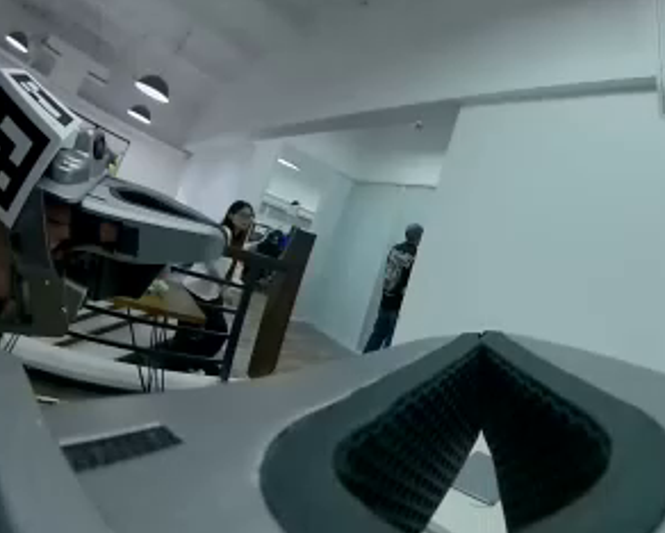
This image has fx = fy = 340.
Please report the distance between the lens and the spot at [508, 67]. No need to be exact. Tell me briefly.
1.3 m.

In this picture, how far from the camera is the spot at [406, 169]? No need to be exact. Tell me briefly.
About 4.3 m from the camera.

Is the spot at [627, 267] out past 0.41 m from the camera? True or false?
True

what's the real distance the spot at [356, 333] to the spot at [627, 267]
No need to be exact. Tell me briefly.
Somewhere around 3.9 m.

So how far away from us is the spot at [333, 247] in this picture? No need to be exact. Tell me briefly.
5.4 m from the camera.

Please report the distance between the lens and the spot at [317, 64]. No need to be exact. Tell me briefly.
3.1 m, roughly.

Calculate the distance from the spot at [508, 67] to the spot at [274, 146]. No need to be exact. Tell me briefly.
My estimate is 3.7 m.

